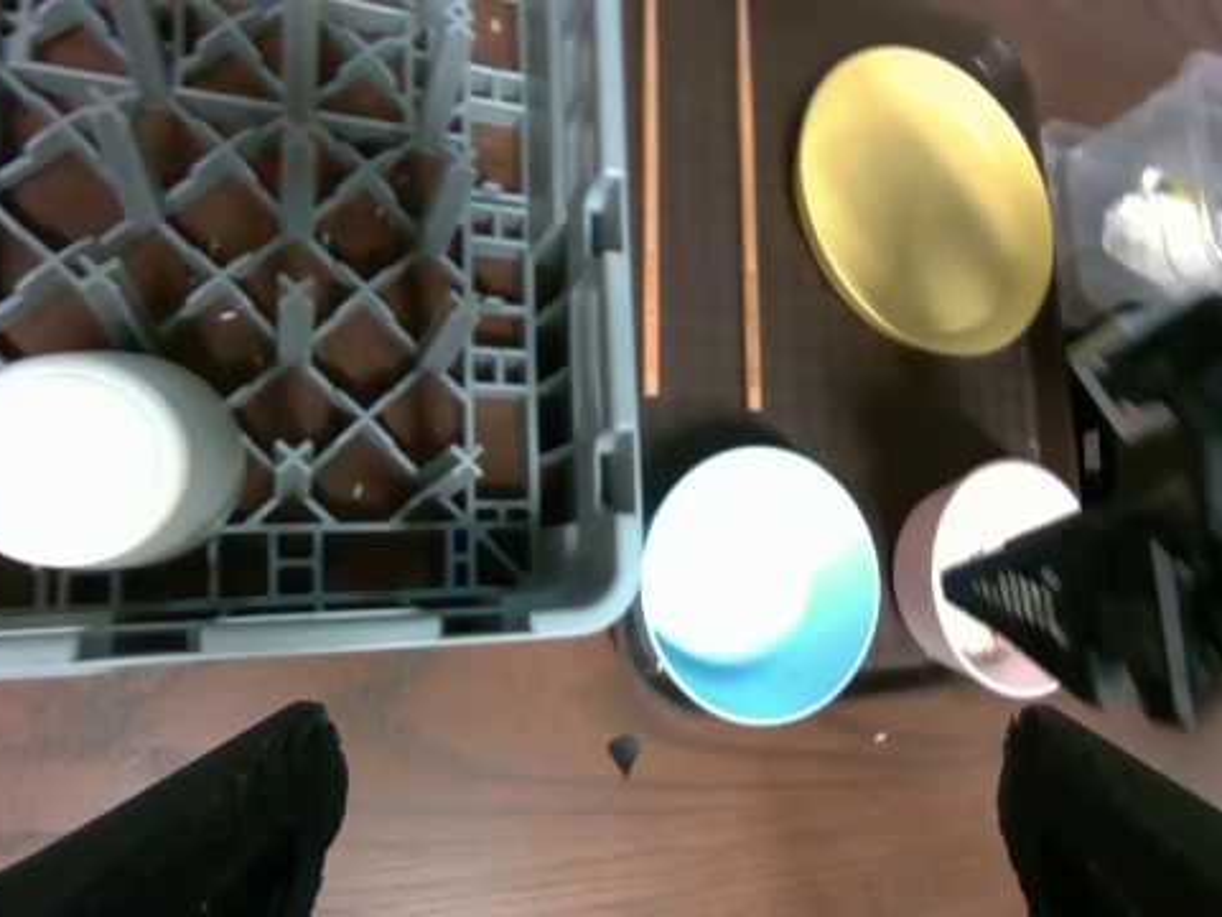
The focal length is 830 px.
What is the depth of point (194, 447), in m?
0.238
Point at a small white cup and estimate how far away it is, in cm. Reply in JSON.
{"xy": [90, 459], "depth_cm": 21.9}
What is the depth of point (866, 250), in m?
0.464
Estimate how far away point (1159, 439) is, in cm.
28.2
